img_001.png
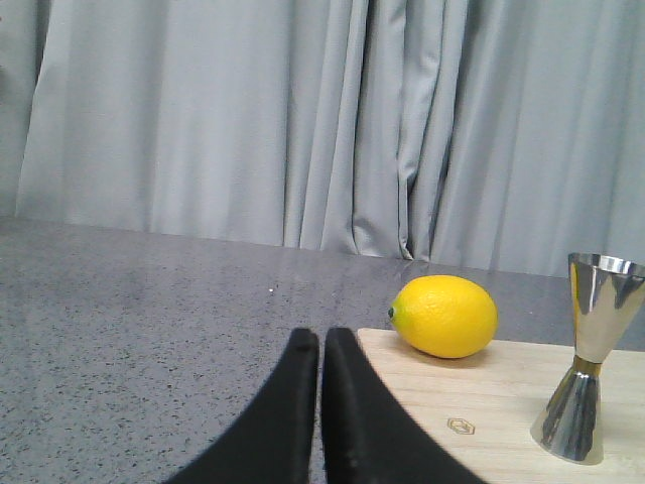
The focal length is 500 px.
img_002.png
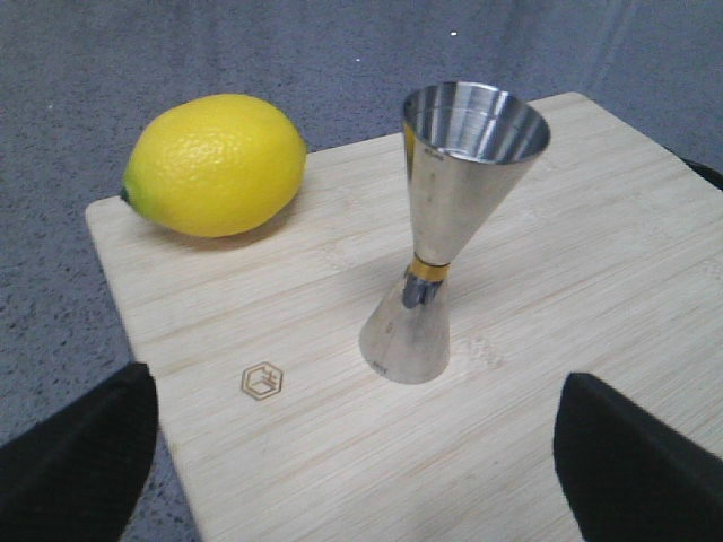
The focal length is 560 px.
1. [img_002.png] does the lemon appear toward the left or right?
Left.
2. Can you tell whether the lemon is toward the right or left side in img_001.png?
Right.
